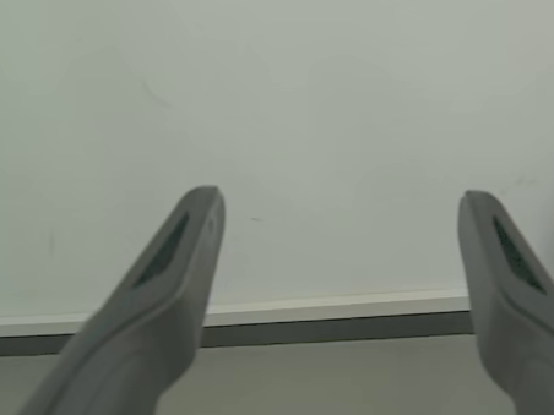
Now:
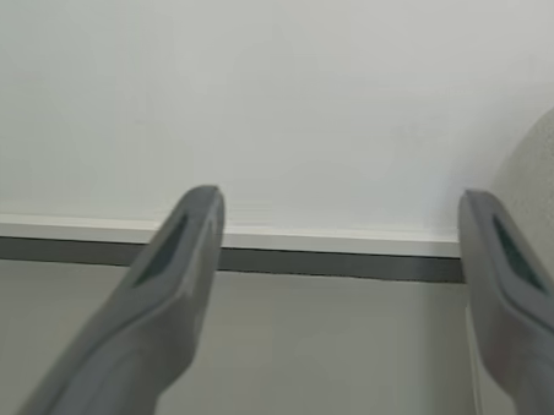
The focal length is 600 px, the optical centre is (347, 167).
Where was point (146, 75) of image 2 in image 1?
[259, 173]
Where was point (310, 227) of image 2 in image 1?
[419, 290]
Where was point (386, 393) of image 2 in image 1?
out of view
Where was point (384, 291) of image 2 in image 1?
hidden
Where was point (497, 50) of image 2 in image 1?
out of view
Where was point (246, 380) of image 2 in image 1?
out of view
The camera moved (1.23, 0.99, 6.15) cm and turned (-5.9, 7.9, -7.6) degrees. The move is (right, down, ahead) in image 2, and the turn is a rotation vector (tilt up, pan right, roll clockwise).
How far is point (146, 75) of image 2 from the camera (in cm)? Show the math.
Same point in image 1: (259, 173)
Lens distortion: small
With the camera's turn undone = (259, 173) rotated by (5.9, -7.9, 7.6) degrees = (176, 93)
Shift in x = 176 - 146 = 30 px
Pixels from centre = 176 - 347 = -171 px
Depth = (focal length * move right - pixels from centre * move ahead) / shift = (600 * 1.23 - (-171) * 6.15) / 30 = (738 - (-1051.65)) / 30 = 1789.65 / 30 = 59.7 cm
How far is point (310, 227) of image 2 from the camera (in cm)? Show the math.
Same point in image 1: (419, 290)
Lens distortion: small
With the camera's turn undone = (419, 290) rotated by (5.9, -7.9, 7.6) degrees = (323, 229)
Shift in x = 323 - 310 = 13 px
Pixels from centre = 323 - 347 = -24 px
Depth = (focal length * move right - pixels from centre * move ahead) / shift = (600 * 1.23 - (-24) * 6.15) / 13 = (738 - (-147.6)) / 13 = 885.6 / 13 = 68.1 cm
